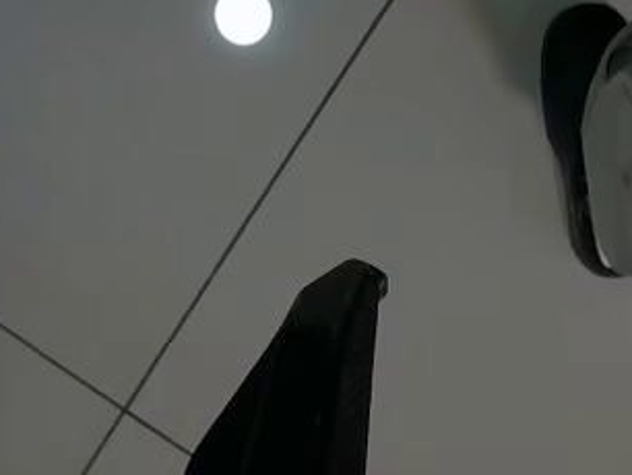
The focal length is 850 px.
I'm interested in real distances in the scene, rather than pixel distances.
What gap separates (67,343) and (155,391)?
0.082 metres

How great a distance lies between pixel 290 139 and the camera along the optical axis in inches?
24.80

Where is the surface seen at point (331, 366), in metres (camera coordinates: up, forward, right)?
(-0.013, 0.084, 0.002)

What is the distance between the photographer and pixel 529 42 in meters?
0.568

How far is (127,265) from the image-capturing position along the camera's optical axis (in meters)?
0.689

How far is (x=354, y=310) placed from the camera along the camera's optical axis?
3.68 inches

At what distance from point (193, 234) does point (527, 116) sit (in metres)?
0.273

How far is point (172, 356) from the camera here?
70.3cm

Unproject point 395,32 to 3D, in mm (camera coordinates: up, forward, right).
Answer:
(149, 590, 57)

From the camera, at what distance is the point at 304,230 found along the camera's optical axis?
647 millimetres

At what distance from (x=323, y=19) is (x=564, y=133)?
0.193 metres

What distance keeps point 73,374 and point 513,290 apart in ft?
1.208

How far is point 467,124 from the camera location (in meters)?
0.595

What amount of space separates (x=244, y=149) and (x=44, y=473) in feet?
1.139

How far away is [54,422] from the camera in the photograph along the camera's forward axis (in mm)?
751

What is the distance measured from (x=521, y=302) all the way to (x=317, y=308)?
0.551 m

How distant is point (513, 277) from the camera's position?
2.029 feet

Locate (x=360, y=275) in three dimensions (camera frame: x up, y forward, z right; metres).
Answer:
(-0.004, 0.101, 0.005)
